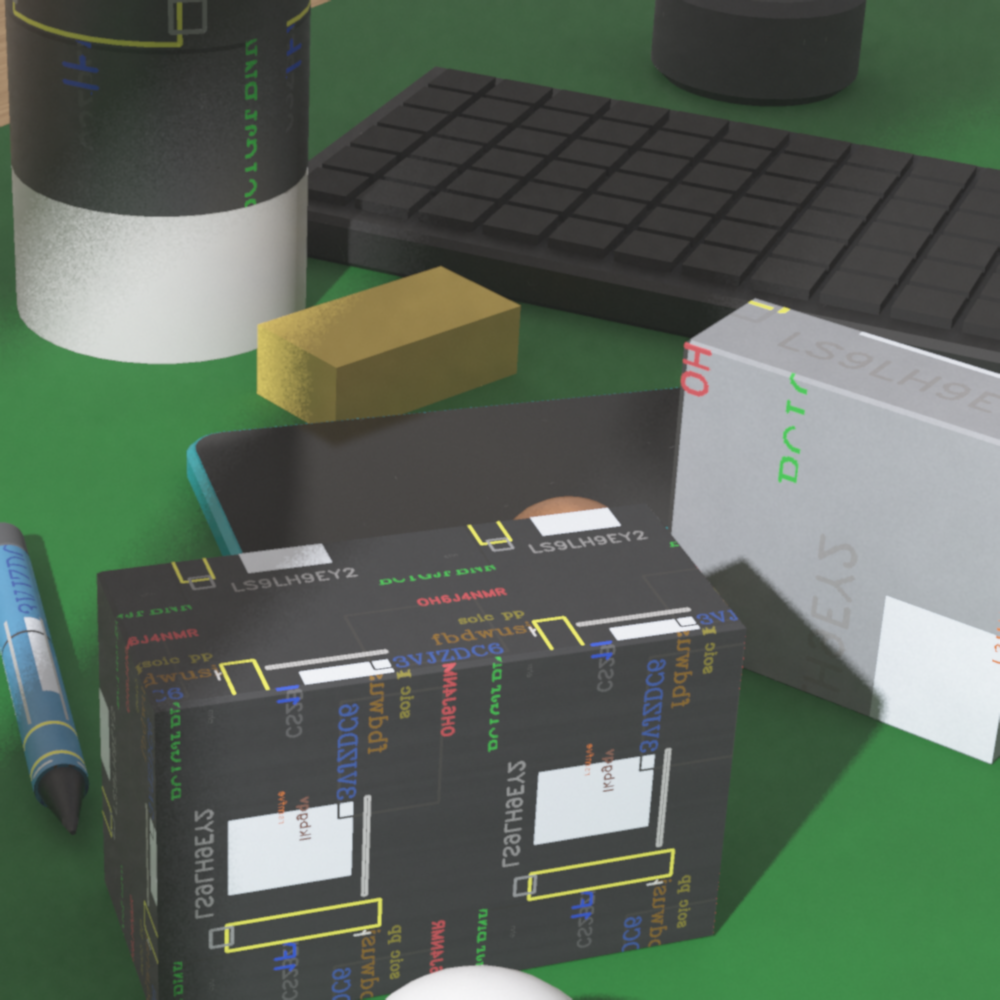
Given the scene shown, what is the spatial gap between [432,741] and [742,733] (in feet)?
0.388

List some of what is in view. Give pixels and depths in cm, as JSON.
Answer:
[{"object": "box", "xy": [414, 755], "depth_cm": 43.8}, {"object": "pen", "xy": [38, 687], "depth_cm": 52.3}]

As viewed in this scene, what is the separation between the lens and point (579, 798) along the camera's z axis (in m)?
0.454

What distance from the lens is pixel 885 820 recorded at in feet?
1.691

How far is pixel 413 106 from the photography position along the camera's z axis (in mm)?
802

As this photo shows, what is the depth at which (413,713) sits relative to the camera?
1.425ft

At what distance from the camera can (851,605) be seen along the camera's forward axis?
1.766ft

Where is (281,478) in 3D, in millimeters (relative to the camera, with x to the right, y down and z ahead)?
(-50, -5, 608)

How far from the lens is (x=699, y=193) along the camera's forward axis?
0.750m

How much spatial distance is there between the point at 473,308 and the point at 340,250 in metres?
0.076

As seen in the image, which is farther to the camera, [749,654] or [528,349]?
[528,349]

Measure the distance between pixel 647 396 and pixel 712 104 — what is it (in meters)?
0.236

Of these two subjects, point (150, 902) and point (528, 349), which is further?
point (528, 349)

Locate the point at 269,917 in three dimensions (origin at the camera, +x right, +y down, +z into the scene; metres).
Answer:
(-0.038, 0.070, 0.444)

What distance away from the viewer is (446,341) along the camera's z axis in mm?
658

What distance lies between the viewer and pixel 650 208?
0.745 metres

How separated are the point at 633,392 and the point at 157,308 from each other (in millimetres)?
121

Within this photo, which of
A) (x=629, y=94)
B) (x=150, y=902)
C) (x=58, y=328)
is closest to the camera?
(x=150, y=902)
